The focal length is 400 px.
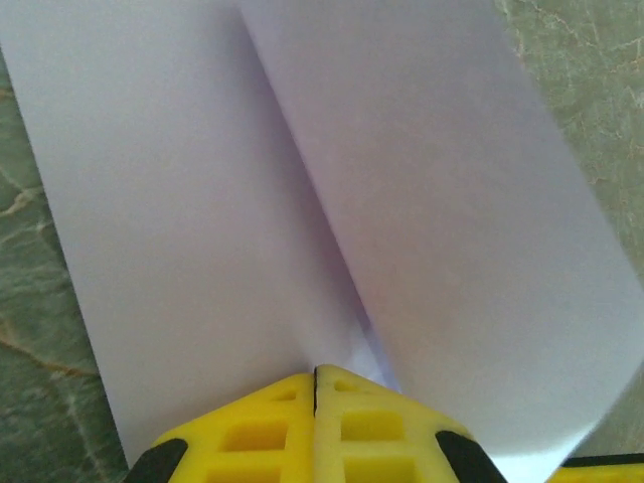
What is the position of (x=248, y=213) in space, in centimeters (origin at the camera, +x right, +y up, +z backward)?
(-1.6, 0.6, -8.9)

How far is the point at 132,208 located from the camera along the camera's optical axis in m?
0.07

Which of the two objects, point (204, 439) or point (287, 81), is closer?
point (204, 439)

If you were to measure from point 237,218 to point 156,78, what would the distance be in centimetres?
3.2

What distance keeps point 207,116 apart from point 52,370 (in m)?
0.06

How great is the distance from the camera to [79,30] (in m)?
0.07

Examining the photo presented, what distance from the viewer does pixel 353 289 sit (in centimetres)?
10.7

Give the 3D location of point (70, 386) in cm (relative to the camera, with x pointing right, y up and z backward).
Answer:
(-4.3, -2.5, -6.8)

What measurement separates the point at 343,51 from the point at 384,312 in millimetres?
74

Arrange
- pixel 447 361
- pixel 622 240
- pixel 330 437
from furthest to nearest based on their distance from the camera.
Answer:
pixel 622 240, pixel 447 361, pixel 330 437

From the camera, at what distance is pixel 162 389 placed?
0.251ft

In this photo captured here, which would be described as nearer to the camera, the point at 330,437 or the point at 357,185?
the point at 330,437

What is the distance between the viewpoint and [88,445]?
0.228 ft

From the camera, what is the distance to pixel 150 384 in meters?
0.07

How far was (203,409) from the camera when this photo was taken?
81mm

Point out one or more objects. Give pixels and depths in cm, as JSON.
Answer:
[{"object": "sheet", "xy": [192, 201], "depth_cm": 8.1}]

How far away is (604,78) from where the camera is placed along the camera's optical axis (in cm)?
19.1

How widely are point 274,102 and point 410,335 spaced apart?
0.245 ft
